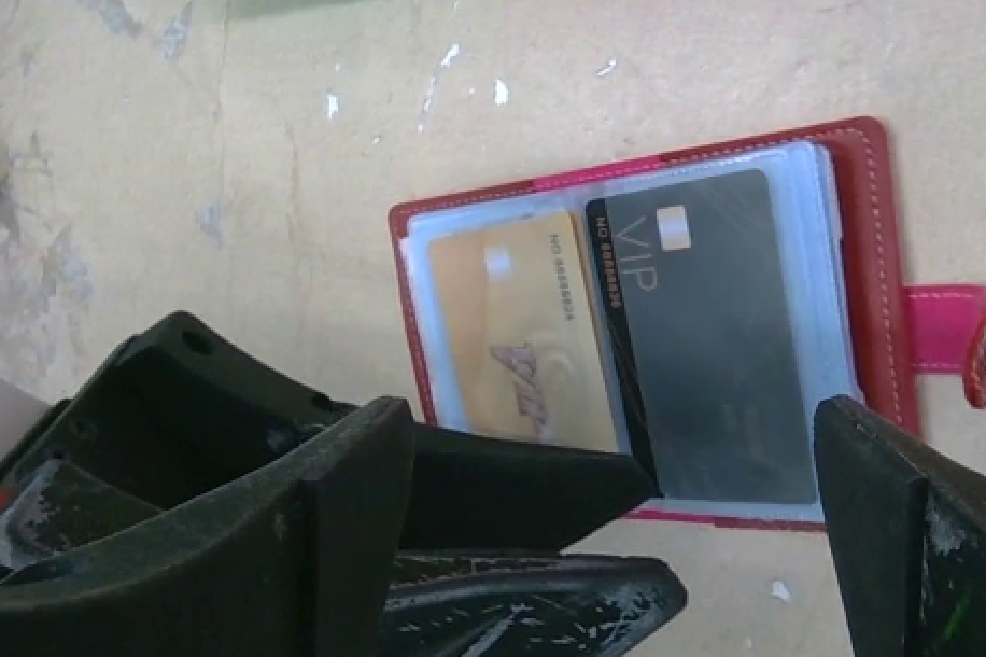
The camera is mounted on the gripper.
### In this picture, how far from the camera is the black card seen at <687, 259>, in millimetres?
It's roughly 217 millimetres from the lens.

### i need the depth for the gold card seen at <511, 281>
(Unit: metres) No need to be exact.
The gold card seen at <511, 281> sits about 0.25 metres away.

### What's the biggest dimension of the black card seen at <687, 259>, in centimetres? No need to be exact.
Around 9 centimetres long.

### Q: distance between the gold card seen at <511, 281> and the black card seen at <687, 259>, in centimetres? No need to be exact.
I'd say 6 centimetres.

